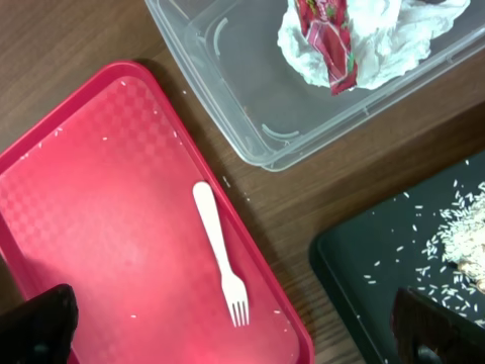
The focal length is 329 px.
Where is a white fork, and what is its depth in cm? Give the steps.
Position in the image: (220, 247)
Opposite edges: (199, 182), (245, 325)
Apparent size = sqrt((245 - 199)**2 + (325 - 182)**2) = 150 px
Real size ~ 16.5 cm
Depth = focal length * real size / apparent size = 329 * 16.5 / 150 = 36.2 cm
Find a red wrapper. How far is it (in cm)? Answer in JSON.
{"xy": [324, 30], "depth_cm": 29.4}
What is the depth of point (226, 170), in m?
0.363
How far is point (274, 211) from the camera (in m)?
0.353
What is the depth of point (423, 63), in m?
0.309
